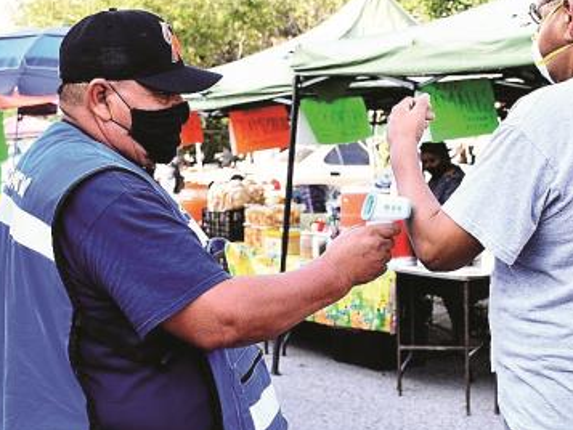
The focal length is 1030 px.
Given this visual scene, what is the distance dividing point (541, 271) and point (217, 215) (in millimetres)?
8716

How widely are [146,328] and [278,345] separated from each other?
6.48 metres

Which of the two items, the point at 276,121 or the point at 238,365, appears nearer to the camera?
the point at 238,365

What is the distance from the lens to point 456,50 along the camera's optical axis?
22.0ft

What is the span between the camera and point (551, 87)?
2132 millimetres

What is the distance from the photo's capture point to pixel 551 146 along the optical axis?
205 centimetres

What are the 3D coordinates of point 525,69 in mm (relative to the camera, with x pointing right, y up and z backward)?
(1802, 1095, -7608)

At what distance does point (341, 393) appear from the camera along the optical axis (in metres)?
7.59

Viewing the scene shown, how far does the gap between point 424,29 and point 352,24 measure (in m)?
3.50

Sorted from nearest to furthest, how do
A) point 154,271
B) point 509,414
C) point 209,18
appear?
point 154,271, point 509,414, point 209,18

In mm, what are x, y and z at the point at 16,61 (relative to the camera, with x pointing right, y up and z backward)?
(-2768, 1583, -10789)

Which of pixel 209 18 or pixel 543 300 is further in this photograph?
pixel 209 18

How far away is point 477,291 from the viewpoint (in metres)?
7.94

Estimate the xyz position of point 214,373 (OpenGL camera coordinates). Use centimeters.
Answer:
(-14, -31, -202)

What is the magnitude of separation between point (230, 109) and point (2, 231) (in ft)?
33.7

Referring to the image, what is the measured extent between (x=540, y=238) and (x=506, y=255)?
0.09 meters

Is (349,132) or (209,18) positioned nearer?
(349,132)

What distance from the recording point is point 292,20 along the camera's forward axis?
32.5m

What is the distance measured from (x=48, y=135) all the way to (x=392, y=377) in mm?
6255

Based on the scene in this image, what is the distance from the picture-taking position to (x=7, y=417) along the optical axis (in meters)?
2.04

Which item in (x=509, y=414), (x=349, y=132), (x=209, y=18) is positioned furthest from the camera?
(x=209, y=18)

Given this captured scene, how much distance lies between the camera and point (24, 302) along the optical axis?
2.01m

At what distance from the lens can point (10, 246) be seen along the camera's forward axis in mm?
2072
